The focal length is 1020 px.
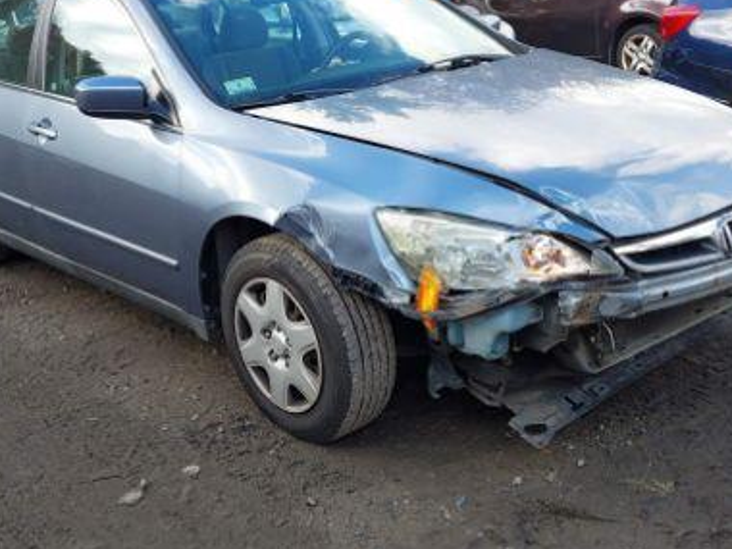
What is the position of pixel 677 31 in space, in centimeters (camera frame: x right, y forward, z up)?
(188, 630, 147)

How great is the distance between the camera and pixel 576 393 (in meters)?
3.43

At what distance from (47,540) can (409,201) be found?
5.10ft

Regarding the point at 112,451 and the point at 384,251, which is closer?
the point at 384,251

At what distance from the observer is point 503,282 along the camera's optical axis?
9.93ft

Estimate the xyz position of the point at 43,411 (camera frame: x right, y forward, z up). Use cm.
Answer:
(-130, 404, -55)

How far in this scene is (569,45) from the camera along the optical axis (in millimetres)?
10158

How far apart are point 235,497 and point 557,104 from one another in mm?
1831

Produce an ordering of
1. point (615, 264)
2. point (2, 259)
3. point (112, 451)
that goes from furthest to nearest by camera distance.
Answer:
point (2, 259), point (112, 451), point (615, 264)

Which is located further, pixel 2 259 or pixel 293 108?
pixel 2 259

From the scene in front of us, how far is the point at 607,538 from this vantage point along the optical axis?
10.0 feet

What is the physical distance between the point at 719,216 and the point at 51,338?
9.94 feet

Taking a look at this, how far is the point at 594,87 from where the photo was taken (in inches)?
160

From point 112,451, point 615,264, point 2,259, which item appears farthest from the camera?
point 2,259

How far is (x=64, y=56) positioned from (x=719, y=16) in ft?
12.6

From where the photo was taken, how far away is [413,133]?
3.48m

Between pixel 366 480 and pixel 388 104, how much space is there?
136 centimetres

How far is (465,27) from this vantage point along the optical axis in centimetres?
476

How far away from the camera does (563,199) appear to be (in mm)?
3158

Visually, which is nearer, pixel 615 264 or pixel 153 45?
pixel 615 264

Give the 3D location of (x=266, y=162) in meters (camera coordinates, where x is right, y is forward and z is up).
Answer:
(-0.34, 3.50, 0.39)

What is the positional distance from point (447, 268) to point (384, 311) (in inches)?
14.0

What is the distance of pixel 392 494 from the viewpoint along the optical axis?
131 inches
